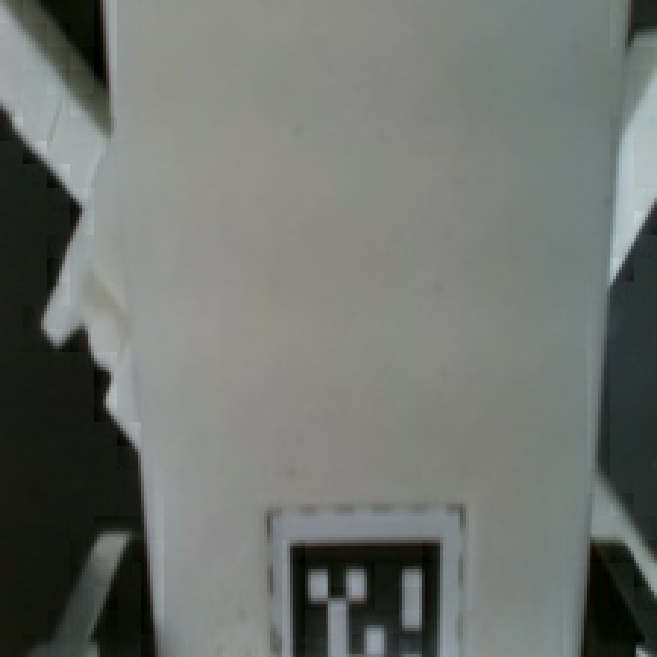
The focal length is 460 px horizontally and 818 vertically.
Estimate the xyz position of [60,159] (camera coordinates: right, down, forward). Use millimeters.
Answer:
(-110, -37, 188)

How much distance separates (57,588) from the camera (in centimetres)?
25.5

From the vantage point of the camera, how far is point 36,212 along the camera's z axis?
224mm

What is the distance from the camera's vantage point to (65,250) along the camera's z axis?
0.226m

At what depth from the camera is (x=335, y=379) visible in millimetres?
71

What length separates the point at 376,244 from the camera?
0.068 metres

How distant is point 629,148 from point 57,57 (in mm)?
227

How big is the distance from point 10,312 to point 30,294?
0.50 inches

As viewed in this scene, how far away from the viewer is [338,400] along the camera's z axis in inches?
2.83

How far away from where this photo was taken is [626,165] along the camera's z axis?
181mm

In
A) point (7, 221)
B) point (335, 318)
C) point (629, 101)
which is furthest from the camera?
point (7, 221)

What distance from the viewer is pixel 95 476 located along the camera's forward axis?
0.245 m

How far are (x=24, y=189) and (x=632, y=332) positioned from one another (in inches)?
11.43

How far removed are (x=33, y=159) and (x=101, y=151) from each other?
0.197ft

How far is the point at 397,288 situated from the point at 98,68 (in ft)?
0.639

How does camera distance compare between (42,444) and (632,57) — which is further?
(42,444)

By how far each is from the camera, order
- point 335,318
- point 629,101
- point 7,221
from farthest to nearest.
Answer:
point 7,221
point 629,101
point 335,318

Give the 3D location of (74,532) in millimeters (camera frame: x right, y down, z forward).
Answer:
(-139, 63, 249)

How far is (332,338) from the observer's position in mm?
70

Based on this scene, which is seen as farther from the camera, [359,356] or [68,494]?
[68,494]

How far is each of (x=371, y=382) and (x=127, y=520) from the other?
217 millimetres

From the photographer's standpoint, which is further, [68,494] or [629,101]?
[68,494]

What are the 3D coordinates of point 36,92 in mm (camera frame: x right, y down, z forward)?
(-117, -51, 184)
